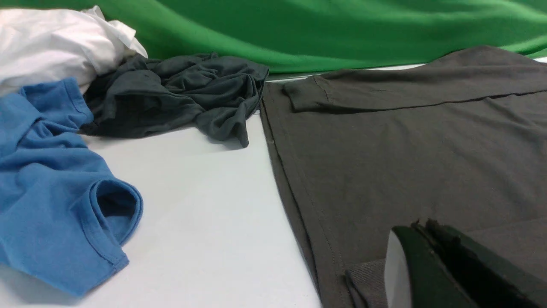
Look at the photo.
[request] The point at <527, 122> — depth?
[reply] 0.503 metres
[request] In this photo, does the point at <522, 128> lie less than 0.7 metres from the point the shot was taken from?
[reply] yes
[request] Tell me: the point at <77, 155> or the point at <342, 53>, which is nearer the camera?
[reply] the point at <77, 155>
